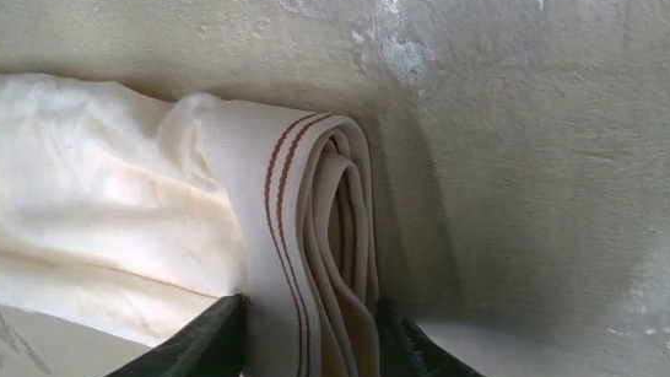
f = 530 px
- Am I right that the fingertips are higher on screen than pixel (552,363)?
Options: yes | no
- yes
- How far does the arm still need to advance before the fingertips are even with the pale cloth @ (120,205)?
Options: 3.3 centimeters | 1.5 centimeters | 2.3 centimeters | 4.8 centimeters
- 3.3 centimeters
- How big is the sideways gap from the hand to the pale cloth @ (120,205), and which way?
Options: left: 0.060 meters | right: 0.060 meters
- left: 0.060 meters
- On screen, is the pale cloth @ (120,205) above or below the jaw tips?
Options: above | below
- above
